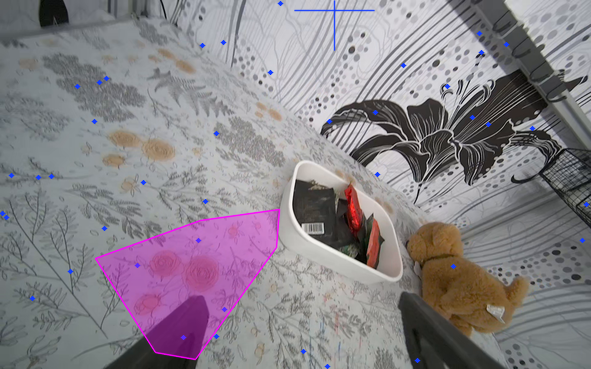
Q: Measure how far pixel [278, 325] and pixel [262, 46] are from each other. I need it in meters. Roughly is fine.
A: About 0.56 m.
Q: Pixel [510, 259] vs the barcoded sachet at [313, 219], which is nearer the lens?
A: The barcoded sachet at [313, 219].
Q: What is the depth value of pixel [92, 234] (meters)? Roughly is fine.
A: About 0.22 m.
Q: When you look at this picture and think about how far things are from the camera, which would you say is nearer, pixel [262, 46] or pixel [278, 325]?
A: Pixel [278, 325].
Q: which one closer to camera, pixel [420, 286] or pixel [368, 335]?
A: Pixel [368, 335].
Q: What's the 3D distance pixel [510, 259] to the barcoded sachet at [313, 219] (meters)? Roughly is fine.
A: About 0.73 m.
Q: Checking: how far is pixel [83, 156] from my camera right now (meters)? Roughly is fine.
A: About 0.25 m.
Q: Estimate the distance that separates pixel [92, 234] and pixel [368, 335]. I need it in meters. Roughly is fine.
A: About 0.39 m.
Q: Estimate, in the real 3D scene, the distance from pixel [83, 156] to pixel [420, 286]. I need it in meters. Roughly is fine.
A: About 0.65 m.
